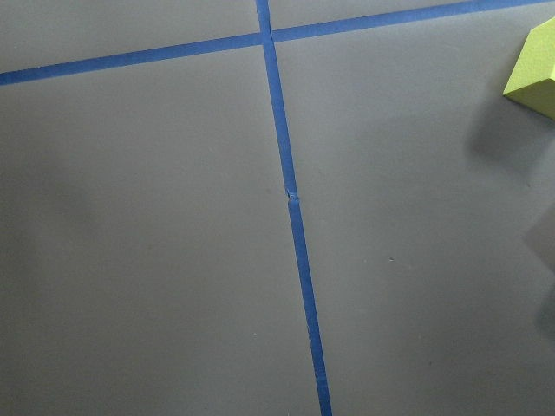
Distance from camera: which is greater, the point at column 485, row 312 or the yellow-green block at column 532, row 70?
point at column 485, row 312

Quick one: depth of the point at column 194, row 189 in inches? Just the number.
13.6

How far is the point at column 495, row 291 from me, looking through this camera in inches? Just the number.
14.3

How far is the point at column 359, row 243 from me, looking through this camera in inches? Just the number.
14.0

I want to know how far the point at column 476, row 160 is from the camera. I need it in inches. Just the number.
13.8

